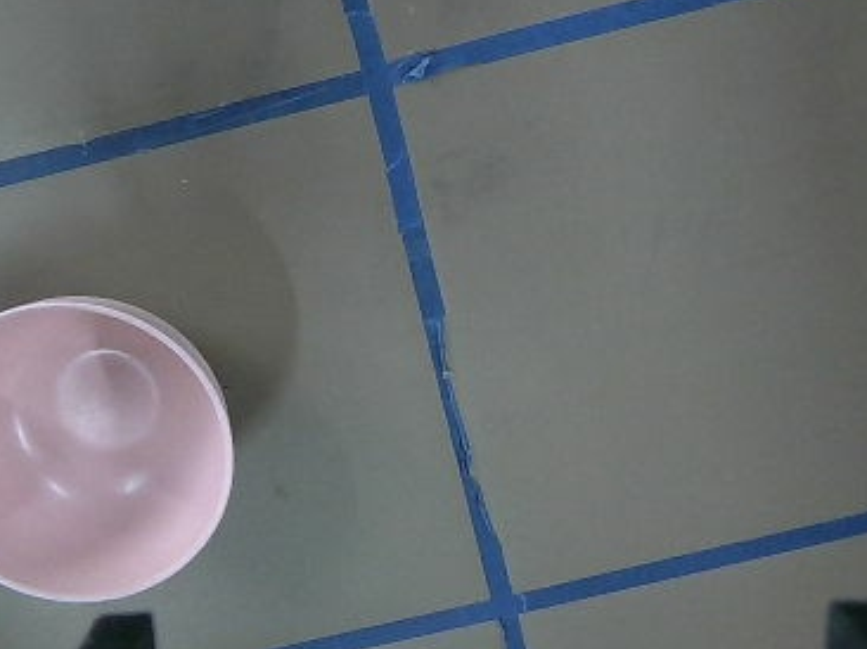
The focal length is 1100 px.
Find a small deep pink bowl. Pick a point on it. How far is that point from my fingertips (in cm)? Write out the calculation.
Where the fingertips would meet: at (484, 634), depth ≈ 16.0 cm
Small deep pink bowl: at (69, 422), depth ≈ 46.3 cm
Ahead = object depth - fingertip depth = 46.3 - 16.0 = 30.3 cm
Right of the fingertips ≈ -15.1 cm
Down from the fingertips ≈ 2.0 cm
Straight-line distance = sqrt(ahead^2 + right^2 + down^2) = sqrt(30.3^2 + (-15.1)^2 + 2.0^2) = 33.9 cm
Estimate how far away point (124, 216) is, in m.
0.442
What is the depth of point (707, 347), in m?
0.457
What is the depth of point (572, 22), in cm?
42.6
